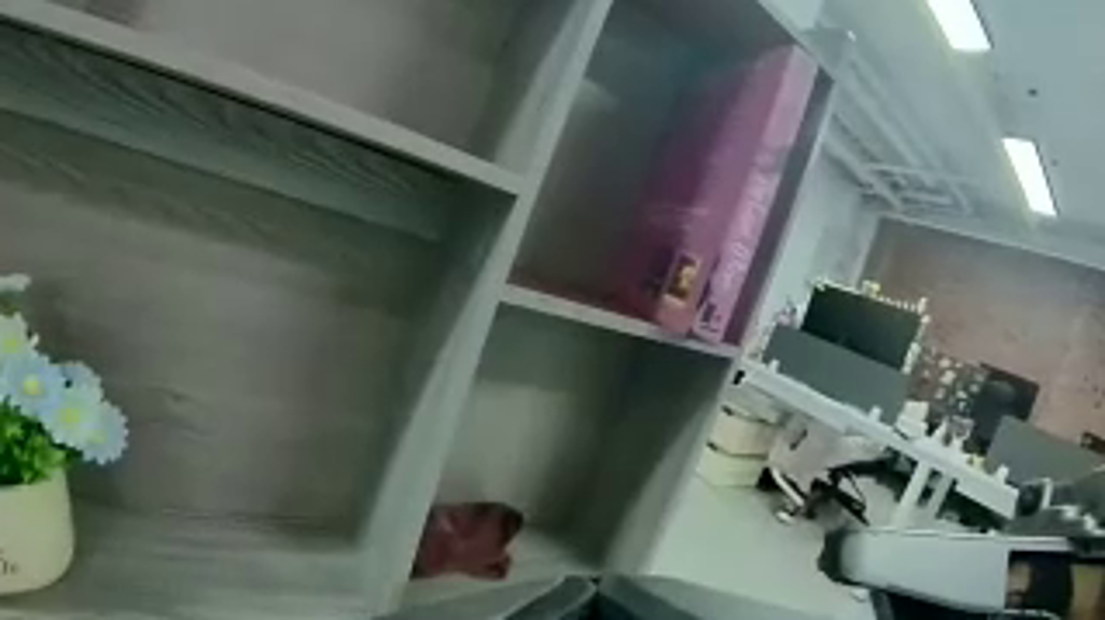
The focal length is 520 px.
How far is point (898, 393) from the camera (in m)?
2.348
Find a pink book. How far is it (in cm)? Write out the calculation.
Position in the image: (718, 171)
Opposite edges: (663, 328), (757, 60)
Span in the image = sqrt((757 - 663)^2 + (328 - 60)^2) = 284 px
Physical span: about 24.2 cm
Distance = focal length * physical span / span in the image = 520 * 24.2 / 284 = 44.3 cm
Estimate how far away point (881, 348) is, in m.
2.527
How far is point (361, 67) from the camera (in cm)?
34.9
